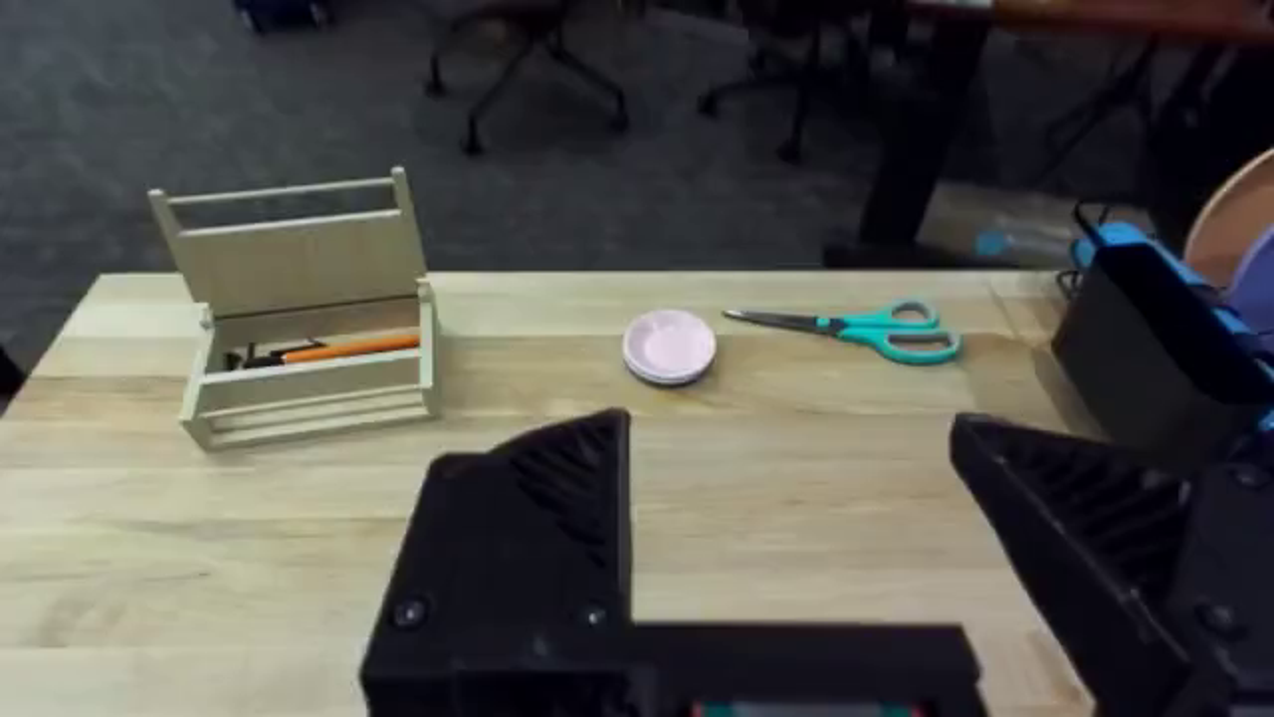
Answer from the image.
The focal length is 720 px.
The pink plate is approximately 8.0 cm in width.
